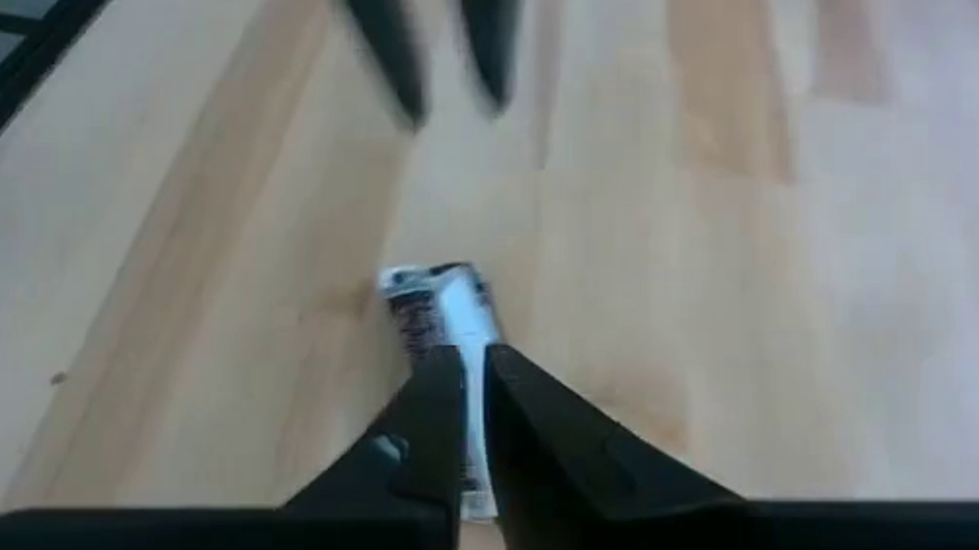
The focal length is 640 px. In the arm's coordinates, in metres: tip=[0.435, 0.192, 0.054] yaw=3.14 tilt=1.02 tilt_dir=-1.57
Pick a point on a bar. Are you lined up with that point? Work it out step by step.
Bar: pixel (433, 316)
Where the gripper would land if lowered straight down: (470, 490)
Offset right in the picture ≈ -0.008 m
Offset up in the picture ≈ 0.039 m
Picture right, in the arm's axes = (cos(yaw), sin(yaw)) = (cos(3.14), sin(3.14)) = (-1.000, 0.002)
Picture up, in the arm's axes = (-sin(yaw), cos(yaw)) = (-0.002, -1.000)
Move = offset right · picture right + offset up · picture up = -0.008 · (-1.000, 0.002) + 0.039 · (-0.002, -1.000) = (0.008, -0.039) m
Goal = tip + move = (0.435, 0.192) + (0.008, -0.039) = (0.443, 0.153) m
Distance to move = √(0.008² + (-0.039)²) = 0.040 m
Lined up (within 0.02 m)? 0.040 ≥ 0.02, so no
